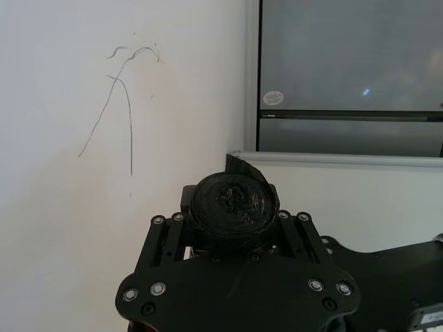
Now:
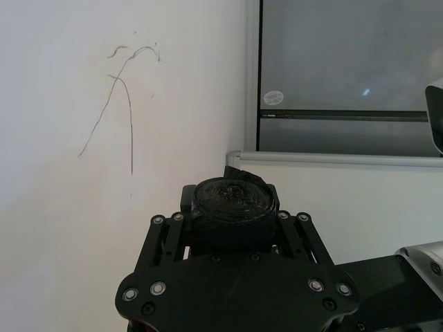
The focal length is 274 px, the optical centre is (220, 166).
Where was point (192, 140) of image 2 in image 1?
[191, 140]
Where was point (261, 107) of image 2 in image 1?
[261, 107]
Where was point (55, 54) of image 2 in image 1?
[54, 55]
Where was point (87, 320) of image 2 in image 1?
[87, 320]
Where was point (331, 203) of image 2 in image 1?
[331, 203]
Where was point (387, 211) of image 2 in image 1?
[387, 211]
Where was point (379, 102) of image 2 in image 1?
[379, 102]
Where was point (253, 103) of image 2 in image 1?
[253, 103]
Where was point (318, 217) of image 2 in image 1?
[318, 217]
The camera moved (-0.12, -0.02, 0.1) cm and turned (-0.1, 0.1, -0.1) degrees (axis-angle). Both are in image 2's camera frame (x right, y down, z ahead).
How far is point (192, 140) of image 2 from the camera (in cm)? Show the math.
Match in image 1: (191, 140)
Lens distortion: small
Corrected for the turn = (191, 140) rotated by (0.1, -0.1, 0.1) degrees = (191, 139)
Parallax in x = 191 − 192 = -1 px, too small to triangulate
Depth ≈ 52.4 cm
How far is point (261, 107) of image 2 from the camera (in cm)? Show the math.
Match in image 1: (261, 107)
Lens distortion: small
Corrected for the turn = (261, 107) rotated by (0.1, -0.1, 0.1) degrees = (261, 107)
Parallax in x = 261 − 261 = 0 px, too small to triangulate
Depth ≈ 113.0 cm
